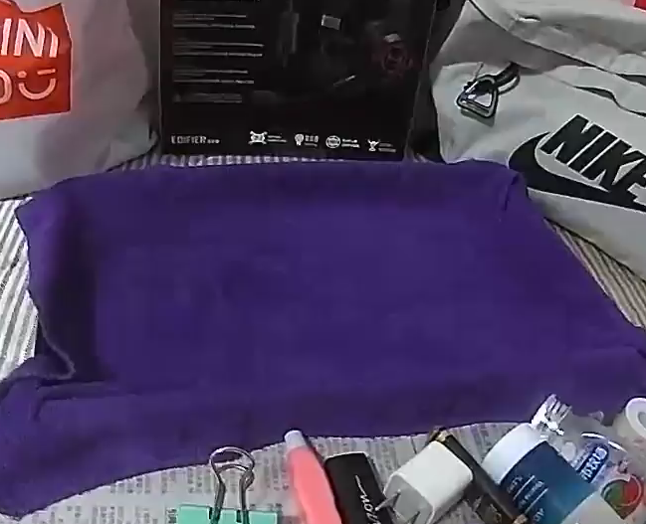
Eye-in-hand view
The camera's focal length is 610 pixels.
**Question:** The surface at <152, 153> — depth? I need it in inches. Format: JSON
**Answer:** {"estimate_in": 20}

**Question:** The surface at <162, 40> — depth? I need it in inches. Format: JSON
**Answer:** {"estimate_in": 17}

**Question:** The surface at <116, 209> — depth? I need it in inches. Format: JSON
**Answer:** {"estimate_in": 16}

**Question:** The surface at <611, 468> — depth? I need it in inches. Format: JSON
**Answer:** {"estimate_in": 10}

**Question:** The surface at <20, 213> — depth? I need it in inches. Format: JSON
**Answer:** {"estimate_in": 15}

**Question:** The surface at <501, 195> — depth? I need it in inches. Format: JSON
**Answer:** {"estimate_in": 18}

